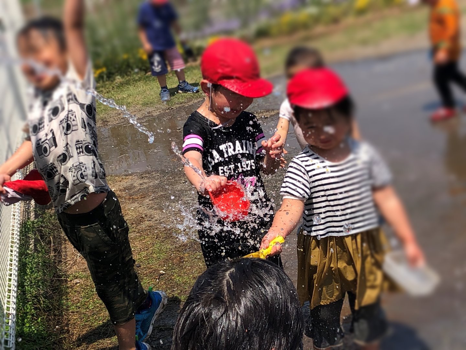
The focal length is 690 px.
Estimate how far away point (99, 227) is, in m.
2.160
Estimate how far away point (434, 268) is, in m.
1.304
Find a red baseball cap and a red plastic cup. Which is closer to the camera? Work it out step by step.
Red baseball cap: pixel (234, 67), depth ≈ 162.4 cm
Red plastic cup: pixel (230, 202), depth ≈ 206.7 cm
Depths: 162.4 < 206.7
Closer: red baseball cap
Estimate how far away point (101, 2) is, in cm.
147.9
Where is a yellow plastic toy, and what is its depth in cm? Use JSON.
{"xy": [267, 250], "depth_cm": 190.3}
